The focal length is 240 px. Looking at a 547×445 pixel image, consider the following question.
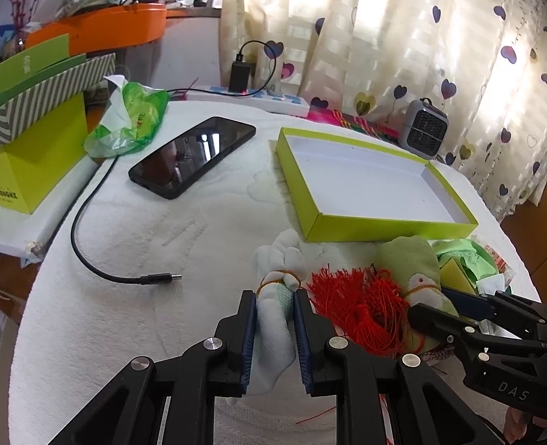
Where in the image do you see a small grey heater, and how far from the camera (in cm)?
(423,128), 44.9 cm

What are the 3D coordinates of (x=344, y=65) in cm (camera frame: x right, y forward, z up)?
(16.9, 47.0, 37.8)

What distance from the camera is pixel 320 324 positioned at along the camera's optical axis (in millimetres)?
88

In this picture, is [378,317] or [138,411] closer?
[138,411]

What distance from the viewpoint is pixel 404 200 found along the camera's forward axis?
0.292 metres

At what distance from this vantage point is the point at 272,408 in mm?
109

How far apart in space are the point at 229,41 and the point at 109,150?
37.8cm

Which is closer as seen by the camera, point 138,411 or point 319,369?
point 138,411

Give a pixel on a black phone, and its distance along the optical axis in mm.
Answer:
(192,157), 245 mm

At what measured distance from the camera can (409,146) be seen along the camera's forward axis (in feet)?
1.582

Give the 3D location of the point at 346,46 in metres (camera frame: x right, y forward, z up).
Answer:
(0.169, 0.430, 0.411)

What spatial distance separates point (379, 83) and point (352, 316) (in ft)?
1.929

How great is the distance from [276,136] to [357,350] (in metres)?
0.314

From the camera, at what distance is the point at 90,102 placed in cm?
31.8

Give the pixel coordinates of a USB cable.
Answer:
[156,279]

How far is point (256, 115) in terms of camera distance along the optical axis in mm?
386

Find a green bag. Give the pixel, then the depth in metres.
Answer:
(130,122), 0.243 metres

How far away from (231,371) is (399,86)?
0.674 meters

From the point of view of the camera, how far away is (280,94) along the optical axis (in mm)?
476

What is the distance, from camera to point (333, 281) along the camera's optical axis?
18.2 cm

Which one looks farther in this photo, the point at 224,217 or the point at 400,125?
the point at 400,125
